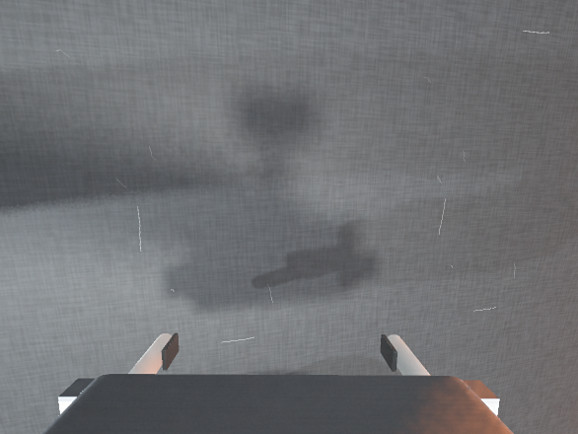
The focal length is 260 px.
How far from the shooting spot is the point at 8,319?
15.4 cm

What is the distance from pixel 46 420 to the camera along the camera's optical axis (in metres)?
0.170

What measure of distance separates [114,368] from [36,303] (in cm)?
6.7

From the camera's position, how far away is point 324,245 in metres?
0.194

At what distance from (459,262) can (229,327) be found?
0.659ft

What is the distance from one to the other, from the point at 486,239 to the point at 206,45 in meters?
0.262

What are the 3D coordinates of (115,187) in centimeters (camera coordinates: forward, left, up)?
(15.6, 10.8, 1.8)

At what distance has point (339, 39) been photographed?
0.171m

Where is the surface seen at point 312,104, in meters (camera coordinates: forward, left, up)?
(0.174, -0.015, 0.075)

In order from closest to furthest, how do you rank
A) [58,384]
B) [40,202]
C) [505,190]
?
[40,202] → [58,384] → [505,190]

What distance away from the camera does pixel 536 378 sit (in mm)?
278

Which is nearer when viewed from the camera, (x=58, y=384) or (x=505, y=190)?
(x=58, y=384)

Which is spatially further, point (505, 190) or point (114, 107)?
point (505, 190)

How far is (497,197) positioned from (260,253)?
204 mm

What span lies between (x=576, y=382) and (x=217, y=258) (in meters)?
0.423

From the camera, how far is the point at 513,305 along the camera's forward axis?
0.250 meters

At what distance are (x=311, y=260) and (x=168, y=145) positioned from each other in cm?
12.6

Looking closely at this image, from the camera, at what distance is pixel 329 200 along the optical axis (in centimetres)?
18.9

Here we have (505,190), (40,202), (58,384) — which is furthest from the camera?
(505,190)

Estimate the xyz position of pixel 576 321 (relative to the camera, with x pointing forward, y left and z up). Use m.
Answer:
(0.274, -0.299, -0.110)

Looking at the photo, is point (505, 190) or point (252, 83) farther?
point (505, 190)

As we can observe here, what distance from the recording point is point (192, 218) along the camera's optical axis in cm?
16.9

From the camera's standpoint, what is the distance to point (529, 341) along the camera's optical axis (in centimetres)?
26.4
